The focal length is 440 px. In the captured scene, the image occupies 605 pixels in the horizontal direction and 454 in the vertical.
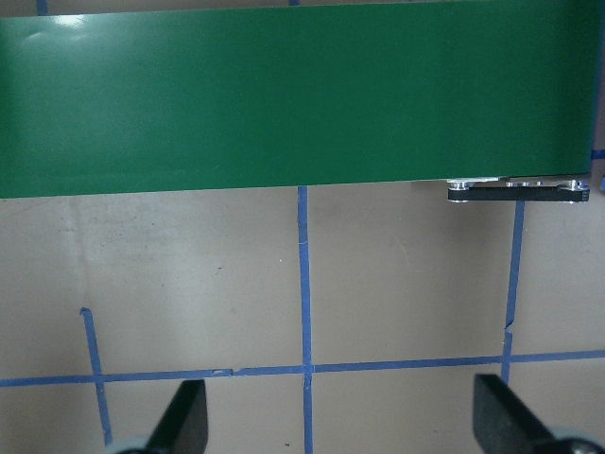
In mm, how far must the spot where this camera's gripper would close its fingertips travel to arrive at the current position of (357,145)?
267

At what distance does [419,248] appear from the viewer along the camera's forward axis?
1.608 ft

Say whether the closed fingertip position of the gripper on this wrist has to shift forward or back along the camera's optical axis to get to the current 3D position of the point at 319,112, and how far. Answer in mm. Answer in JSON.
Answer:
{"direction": "forward", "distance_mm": 223}

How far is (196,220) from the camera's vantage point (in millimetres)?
475

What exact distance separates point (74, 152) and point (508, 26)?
1.280 feet

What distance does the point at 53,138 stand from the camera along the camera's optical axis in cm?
38.6

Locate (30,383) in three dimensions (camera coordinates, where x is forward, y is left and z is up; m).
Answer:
(0.516, 0.323, -0.185)

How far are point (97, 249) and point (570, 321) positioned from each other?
54.7 centimetres

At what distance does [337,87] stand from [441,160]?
0.371ft

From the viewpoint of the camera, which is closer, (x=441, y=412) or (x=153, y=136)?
(x=153, y=136)

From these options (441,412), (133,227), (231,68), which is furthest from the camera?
(441,412)

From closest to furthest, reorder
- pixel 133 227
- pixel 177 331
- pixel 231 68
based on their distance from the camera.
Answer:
pixel 231 68 < pixel 133 227 < pixel 177 331

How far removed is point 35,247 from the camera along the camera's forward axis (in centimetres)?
47.6

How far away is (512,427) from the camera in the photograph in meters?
0.12

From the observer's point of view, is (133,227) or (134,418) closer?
(133,227)

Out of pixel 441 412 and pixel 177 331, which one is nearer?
pixel 177 331

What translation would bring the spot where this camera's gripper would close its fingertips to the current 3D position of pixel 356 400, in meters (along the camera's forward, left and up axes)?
(0.373, -0.052, -0.153)

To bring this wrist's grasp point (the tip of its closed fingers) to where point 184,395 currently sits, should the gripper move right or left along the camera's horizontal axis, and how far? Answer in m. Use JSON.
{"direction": "left", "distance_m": 0.048}

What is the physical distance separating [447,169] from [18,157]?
0.38m

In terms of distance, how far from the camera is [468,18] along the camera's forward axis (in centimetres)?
36.6

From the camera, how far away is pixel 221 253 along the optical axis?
48.5 centimetres

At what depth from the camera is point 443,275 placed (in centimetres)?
49.9

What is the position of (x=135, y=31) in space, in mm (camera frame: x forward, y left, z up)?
(367, 141, 163)

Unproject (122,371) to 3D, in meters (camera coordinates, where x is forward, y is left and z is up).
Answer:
(0.515, 0.214, -0.169)

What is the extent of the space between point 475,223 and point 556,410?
0.27 metres

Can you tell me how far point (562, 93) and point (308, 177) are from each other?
9.29 inches

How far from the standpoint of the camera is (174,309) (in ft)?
1.64
